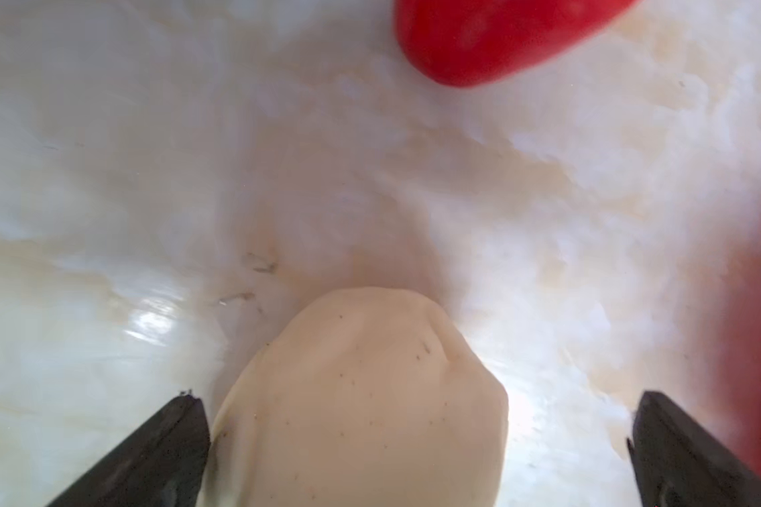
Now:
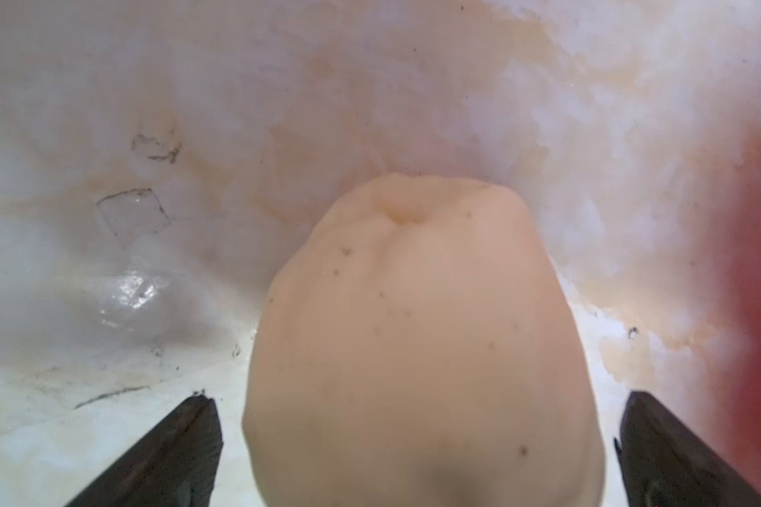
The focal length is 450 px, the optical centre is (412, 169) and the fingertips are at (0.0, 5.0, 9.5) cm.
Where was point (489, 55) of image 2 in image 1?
[519, 190]
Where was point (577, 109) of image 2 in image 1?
[589, 231]
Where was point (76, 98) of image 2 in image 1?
[204, 226]
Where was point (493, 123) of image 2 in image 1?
[520, 242]
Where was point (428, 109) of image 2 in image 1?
[470, 232]
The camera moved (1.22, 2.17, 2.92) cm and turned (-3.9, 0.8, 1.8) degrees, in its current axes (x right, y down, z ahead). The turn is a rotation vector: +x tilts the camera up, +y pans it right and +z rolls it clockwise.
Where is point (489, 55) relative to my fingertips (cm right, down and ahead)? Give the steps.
In image 1: (519, 190)
Lens distortion: small, but non-square pixels can throw off triangulation
Depth by eye ≈ 11.1 cm
Right of the camera ≈ 1.9 cm
Down from the camera ≈ -2.6 cm
Offset = (right, down, depth) - fingertips = (1.9, -2.6, 11.1) - (0.0, 5.0, 9.5) = (1.9, -7.6, 1.6) cm
Between the fingers? no
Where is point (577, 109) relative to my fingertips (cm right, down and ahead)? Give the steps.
In image 1: (589, 231)
Lens distortion: small, but non-square pixels can throw off triangulation
Depth by eye ≈ 12.0 cm
Right of the camera = (x - centre x) · depth / focal length = (577 - 412) · 12.0 / 450 = 4.4 cm
Down from the camera = (y - centre y) · depth / focal length = (109 - 169) · 12.0 / 450 = -1.6 cm
Offset = (right, down, depth) - fingertips = (4.4, -1.6, 12.0) - (0.0, 5.0, 9.5) = (4.4, -6.6, 2.5) cm
Between the fingers? no
